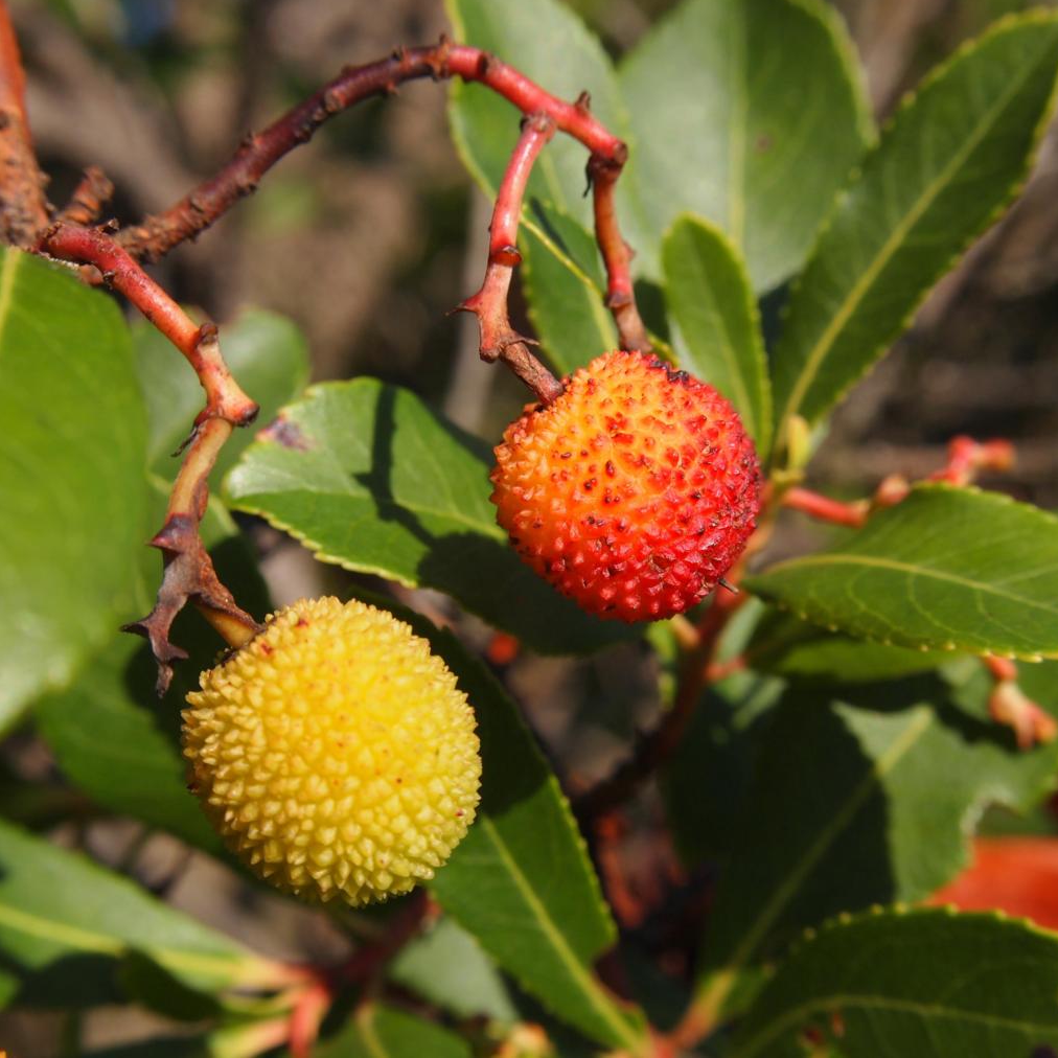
### Does the strawberry tree fruit at <334, 753> stretch wider than 3 centimetres? Answer yes or no.
No

### Find the distance between the strawberry tree fruit at <334, 753> and the camera.
12.4 centimetres

